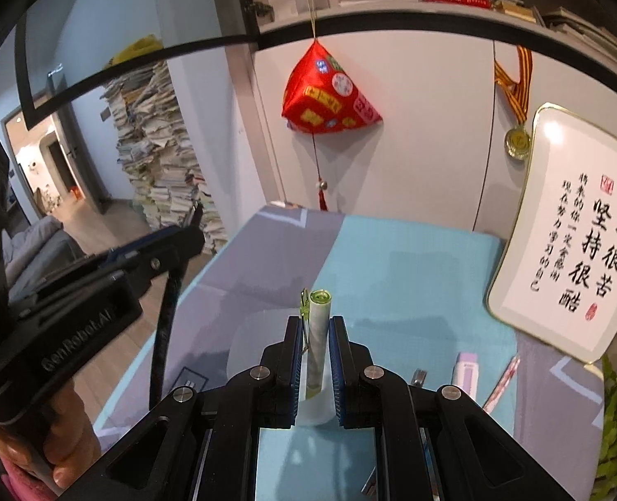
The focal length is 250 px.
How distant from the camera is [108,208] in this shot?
2.36 meters

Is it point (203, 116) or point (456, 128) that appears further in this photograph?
point (203, 116)

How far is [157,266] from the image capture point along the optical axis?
0.11m

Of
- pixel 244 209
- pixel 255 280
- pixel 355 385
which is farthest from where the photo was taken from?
pixel 244 209

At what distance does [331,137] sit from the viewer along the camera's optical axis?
540mm

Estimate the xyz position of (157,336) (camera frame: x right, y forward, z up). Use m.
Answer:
(-0.090, 0.125, -0.050)

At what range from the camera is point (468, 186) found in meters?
0.46

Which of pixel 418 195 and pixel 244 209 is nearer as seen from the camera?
pixel 418 195

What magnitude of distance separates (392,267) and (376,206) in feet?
1.11

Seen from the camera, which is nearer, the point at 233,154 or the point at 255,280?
the point at 255,280

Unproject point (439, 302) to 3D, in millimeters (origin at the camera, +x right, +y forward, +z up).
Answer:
(149, 257, -58)

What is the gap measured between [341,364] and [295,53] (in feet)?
1.90

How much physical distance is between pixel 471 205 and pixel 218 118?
644 mm

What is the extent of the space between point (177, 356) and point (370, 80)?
56.2 cm

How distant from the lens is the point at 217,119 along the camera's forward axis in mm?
560

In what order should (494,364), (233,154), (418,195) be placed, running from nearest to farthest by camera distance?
(494,364) < (418,195) < (233,154)

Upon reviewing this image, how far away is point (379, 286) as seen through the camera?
0.29 m

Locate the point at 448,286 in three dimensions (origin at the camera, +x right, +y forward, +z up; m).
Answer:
(0.169, 0.270, -0.042)

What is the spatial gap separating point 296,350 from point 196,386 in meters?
0.21

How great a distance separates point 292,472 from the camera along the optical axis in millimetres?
154

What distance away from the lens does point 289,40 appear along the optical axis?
42.7 cm

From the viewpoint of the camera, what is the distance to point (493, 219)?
1.547 ft

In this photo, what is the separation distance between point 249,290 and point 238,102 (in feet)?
1.48
